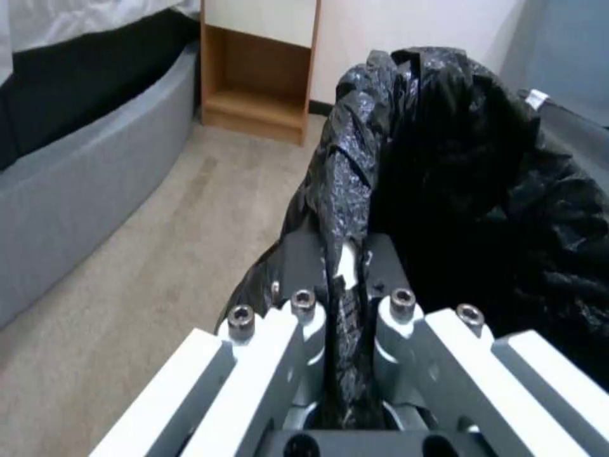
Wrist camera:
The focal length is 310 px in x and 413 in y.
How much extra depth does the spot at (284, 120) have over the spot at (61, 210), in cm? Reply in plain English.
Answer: From the camera, the spot at (284, 120) is more distant than the spot at (61, 210) by 61 centimetres.
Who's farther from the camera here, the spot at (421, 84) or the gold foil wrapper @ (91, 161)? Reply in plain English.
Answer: I can't answer that: there isn't a gold foil wrapper in the photo.
